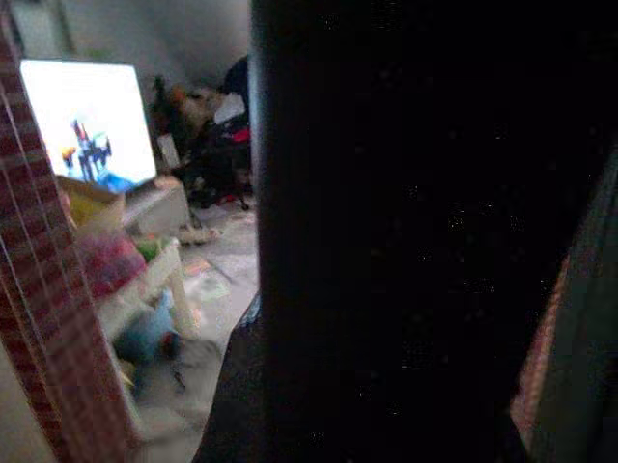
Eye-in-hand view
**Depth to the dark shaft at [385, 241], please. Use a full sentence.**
The dark shaft at [385, 241] sits 6.1 cm from the camera.

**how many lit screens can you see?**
There is one lit screen.

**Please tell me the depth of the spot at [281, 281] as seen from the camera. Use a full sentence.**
In this image, the depth of the spot at [281, 281] is roughly 6.3 cm.

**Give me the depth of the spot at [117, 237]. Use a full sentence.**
Looking through the camera, the spot at [117, 237] is about 105.4 cm away.

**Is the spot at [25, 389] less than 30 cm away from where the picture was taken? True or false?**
false

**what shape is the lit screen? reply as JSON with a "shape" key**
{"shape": "rectangular"}

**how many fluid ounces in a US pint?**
A US pint is 16 US fluid ounces.

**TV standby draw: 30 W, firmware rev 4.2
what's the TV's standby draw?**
30 W

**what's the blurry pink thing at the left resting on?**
a pale table

